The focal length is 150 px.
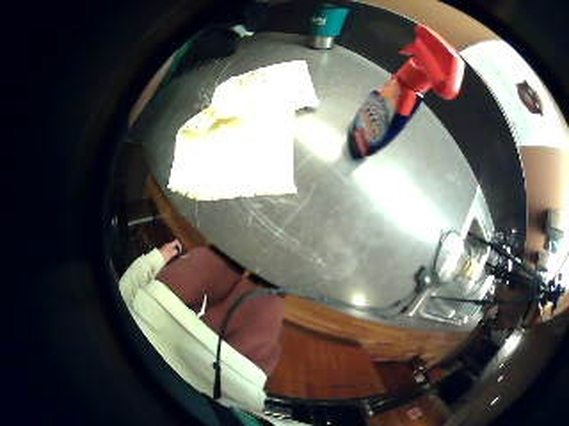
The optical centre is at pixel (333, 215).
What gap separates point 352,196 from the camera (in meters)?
0.302

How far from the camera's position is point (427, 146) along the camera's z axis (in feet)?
1.085

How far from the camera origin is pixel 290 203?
0.284 m

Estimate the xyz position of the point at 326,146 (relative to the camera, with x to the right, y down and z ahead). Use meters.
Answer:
(-0.015, -0.144, 0.284)

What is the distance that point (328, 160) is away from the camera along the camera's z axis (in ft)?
0.943

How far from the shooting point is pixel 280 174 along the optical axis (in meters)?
0.272

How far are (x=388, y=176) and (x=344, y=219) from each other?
0.143 m

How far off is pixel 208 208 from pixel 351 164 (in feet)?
1.131

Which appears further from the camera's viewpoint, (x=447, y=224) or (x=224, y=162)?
(x=447, y=224)

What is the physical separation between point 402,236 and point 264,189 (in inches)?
13.02

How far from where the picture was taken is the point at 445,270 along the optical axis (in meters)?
0.384

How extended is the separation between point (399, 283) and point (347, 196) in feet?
0.890

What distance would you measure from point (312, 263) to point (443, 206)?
0.391m

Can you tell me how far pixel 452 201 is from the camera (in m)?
0.351

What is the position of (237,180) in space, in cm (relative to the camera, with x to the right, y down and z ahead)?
(-20.5, -7.4, 26.2)

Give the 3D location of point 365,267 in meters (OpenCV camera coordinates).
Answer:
(0.073, 0.121, 0.318)

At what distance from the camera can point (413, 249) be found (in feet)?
1.094

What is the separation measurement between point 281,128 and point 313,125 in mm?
70

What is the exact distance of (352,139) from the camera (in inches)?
11.68
